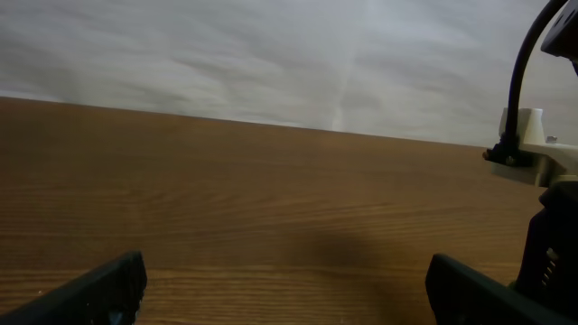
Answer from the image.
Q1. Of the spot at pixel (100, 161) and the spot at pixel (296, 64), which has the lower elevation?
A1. the spot at pixel (100, 161)

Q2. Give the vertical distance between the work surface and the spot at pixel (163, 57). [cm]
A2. 10.7cm

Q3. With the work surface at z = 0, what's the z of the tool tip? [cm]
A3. 17.4cm

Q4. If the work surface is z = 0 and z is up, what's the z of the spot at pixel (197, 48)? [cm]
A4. 13.2cm

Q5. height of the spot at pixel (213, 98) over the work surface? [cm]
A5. 4.0cm

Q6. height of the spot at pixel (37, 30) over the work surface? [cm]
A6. 12.1cm

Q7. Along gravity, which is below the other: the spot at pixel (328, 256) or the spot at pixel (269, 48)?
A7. the spot at pixel (328, 256)

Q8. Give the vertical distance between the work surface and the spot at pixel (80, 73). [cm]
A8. 5.7cm

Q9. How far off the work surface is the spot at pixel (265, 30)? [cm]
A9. 18.4cm

